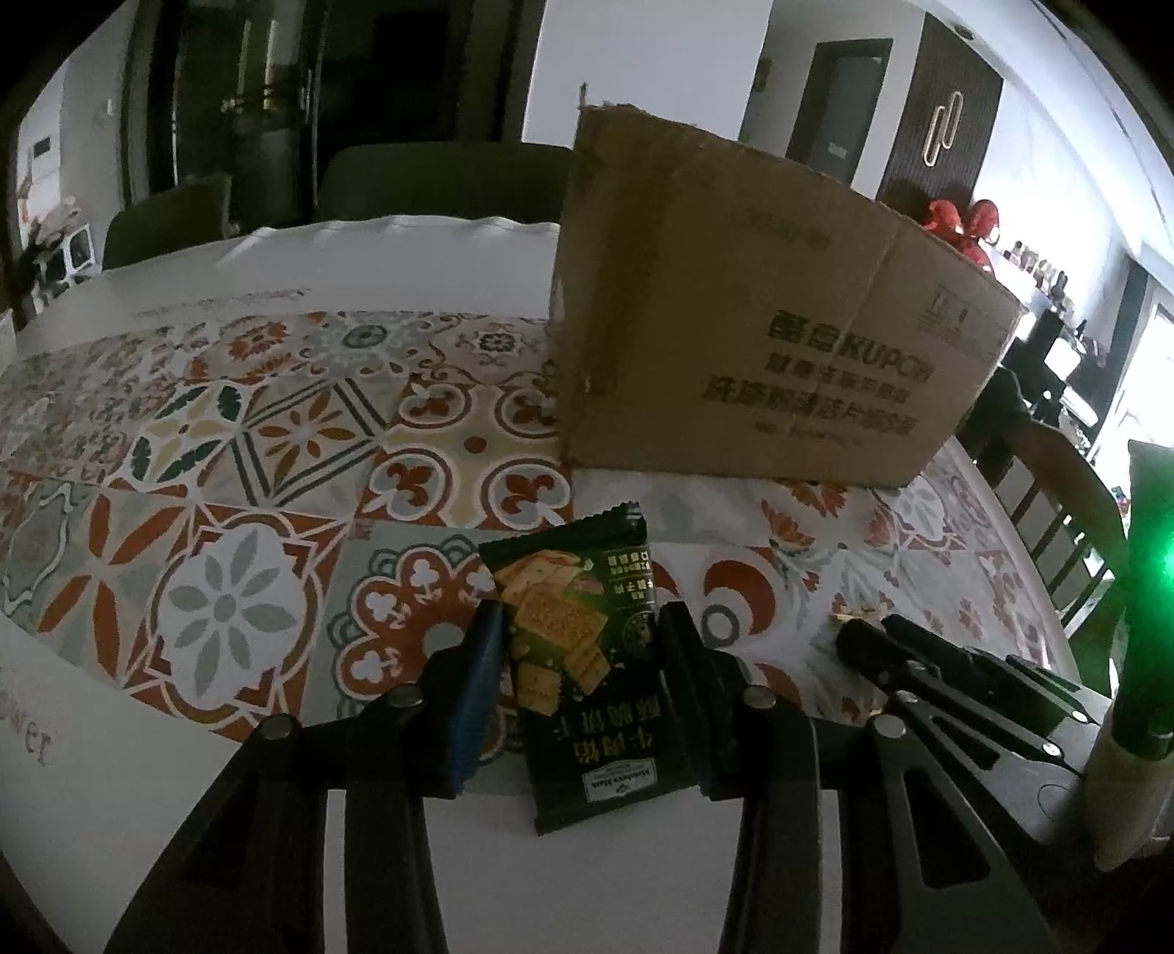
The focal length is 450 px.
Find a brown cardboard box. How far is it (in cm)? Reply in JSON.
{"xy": [752, 319], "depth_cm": 14.7}
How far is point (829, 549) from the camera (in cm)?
19.9
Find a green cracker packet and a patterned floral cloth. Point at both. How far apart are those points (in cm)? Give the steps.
Green cracker packet: at (601, 743), depth: about 10.7 cm
Patterned floral cloth: at (246, 518), depth: about 15.7 cm
Gap in the image plane: about 16.1 cm
Depth gap = 15.7 - 10.7 = 5.0 cm
Total distance = sqrt(gap in the image plane^2 + depth gap^2) = sqrt(16.1^2 + 5.0^2) = 16.9 cm
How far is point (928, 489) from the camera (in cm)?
25.6
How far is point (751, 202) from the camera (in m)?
0.112
